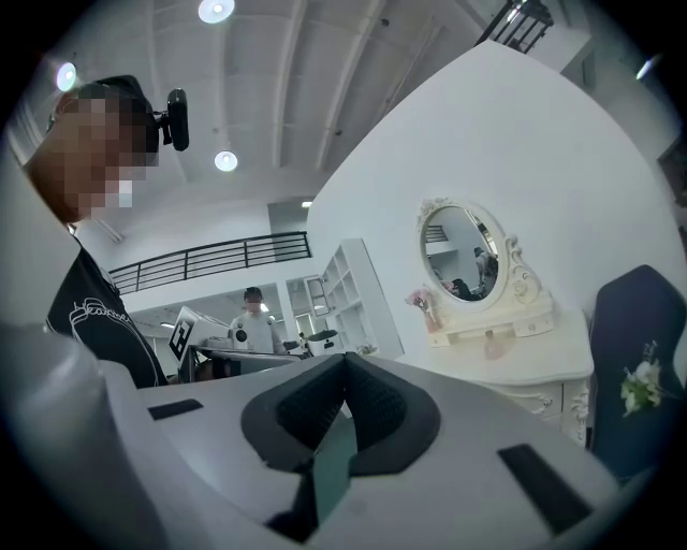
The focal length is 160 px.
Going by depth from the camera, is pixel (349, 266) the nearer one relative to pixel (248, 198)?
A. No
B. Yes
B

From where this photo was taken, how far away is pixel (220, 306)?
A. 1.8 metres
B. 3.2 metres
B

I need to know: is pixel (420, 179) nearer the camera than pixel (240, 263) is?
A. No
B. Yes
B

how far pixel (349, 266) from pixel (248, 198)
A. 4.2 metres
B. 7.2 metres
A

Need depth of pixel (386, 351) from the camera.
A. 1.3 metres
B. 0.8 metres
A

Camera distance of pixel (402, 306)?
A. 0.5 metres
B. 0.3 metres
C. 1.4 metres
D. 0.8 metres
C

